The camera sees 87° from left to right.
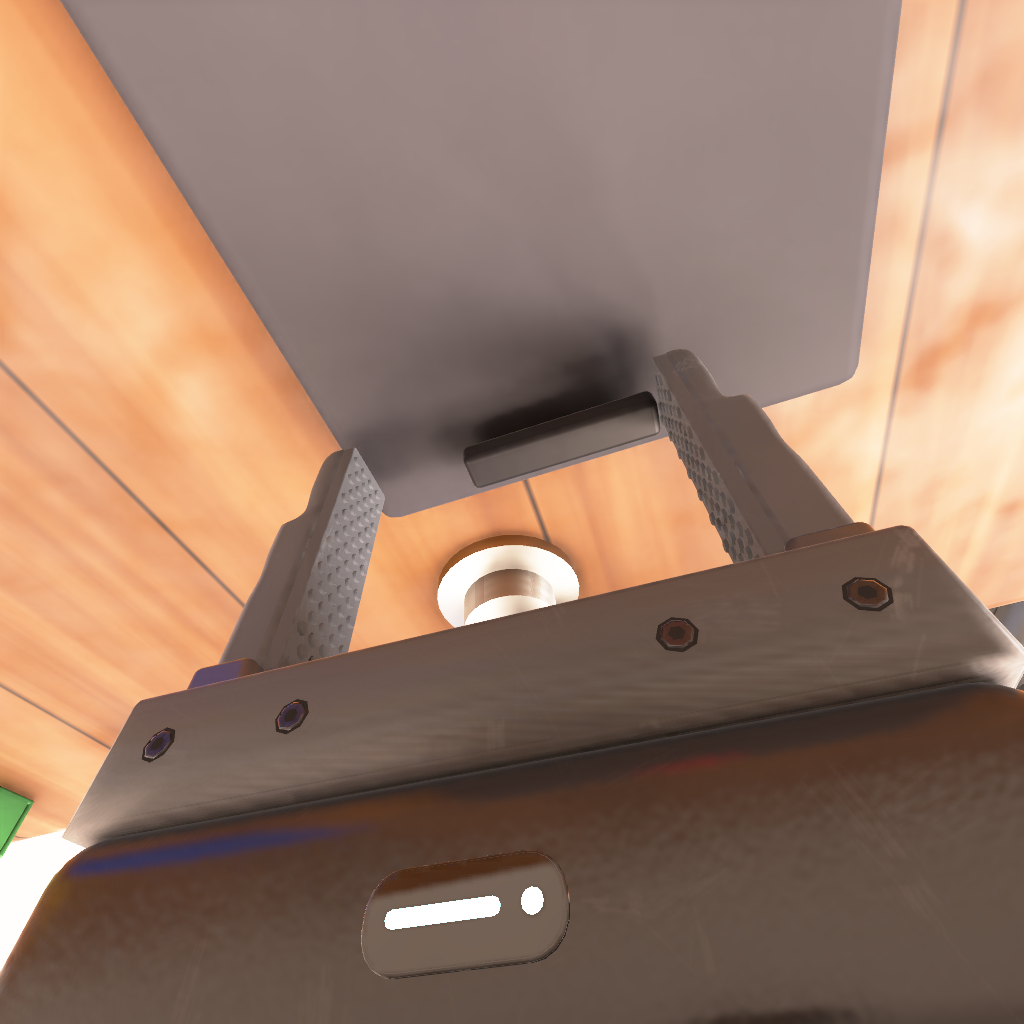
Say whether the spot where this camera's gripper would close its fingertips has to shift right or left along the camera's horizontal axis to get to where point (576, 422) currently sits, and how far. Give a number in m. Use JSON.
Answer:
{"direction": "right", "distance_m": 0.019}

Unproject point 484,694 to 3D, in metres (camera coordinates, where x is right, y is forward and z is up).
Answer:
(-0.003, 0.064, -0.022)

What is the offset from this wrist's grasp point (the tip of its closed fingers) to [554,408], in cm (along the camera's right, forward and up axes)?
(1.4, 0.7, 0.8)

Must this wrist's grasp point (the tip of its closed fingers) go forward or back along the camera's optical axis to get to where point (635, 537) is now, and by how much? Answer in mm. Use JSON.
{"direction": "forward", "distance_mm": 64}

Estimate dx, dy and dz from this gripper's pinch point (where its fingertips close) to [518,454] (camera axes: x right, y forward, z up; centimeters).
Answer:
(0.3, -0.1, -0.6)

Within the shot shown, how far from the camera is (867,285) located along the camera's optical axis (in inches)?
5.76

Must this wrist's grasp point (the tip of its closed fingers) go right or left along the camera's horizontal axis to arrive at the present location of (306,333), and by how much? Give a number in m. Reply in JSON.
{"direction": "left", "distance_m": 0.053}

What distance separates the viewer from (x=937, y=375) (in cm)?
18.0

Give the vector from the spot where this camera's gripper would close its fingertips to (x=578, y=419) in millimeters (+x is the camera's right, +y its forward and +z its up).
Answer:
(20, -3, 3)

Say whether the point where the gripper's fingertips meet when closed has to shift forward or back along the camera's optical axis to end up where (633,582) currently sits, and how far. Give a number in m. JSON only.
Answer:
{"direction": "forward", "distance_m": 0.082}

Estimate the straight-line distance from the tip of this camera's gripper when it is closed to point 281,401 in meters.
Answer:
0.074

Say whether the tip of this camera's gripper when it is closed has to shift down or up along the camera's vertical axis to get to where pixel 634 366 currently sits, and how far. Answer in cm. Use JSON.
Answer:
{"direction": "up", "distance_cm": 1.9}

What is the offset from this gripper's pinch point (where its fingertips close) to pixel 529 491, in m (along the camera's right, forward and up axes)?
(0.008, 0.045, -0.015)

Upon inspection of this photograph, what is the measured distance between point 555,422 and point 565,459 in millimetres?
11

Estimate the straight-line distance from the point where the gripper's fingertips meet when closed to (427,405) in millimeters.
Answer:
25

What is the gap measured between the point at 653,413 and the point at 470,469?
54 mm

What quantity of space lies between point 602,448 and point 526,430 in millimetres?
23

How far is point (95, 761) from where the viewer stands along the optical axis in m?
0.293

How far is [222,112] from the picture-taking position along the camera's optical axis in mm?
110

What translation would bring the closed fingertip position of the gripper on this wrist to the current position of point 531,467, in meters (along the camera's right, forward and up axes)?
(0.007, 0.003, -0.010)
